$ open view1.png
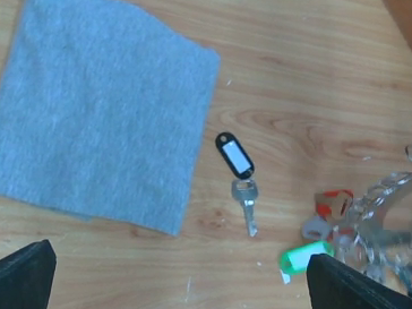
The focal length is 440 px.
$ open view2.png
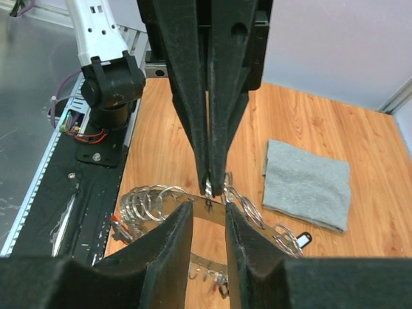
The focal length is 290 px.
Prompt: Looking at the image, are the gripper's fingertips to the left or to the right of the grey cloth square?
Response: left

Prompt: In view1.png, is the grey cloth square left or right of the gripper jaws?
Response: left

